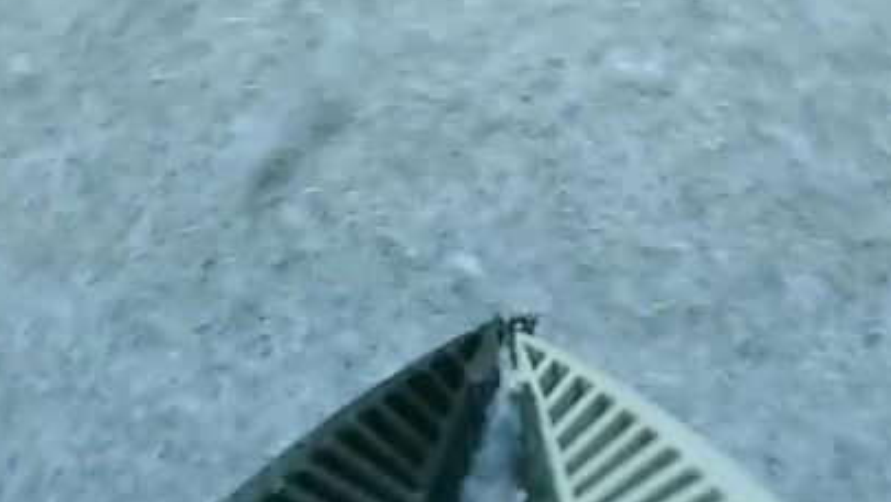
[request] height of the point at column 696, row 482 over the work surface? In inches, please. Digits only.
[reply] 2.5
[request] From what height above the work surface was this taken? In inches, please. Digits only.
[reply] 6.6
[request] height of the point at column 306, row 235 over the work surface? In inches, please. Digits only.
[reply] 0.0
